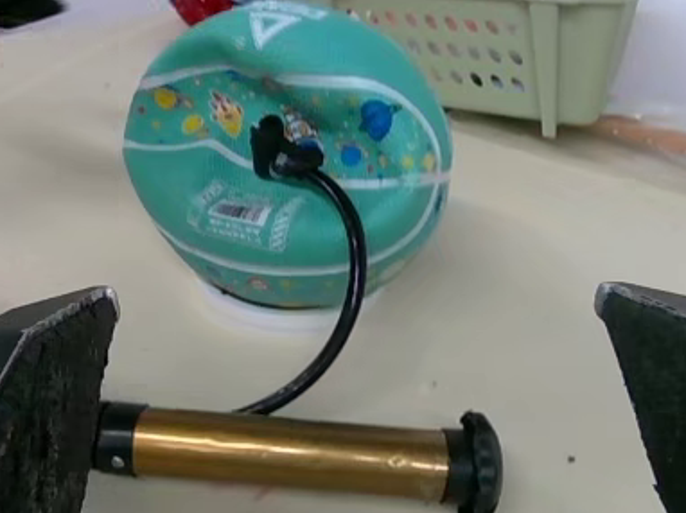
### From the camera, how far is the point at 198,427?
Around 289 mm

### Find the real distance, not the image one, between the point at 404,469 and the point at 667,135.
Around 465 mm

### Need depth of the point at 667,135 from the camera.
Around 626 mm

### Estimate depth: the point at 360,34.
Around 357 mm

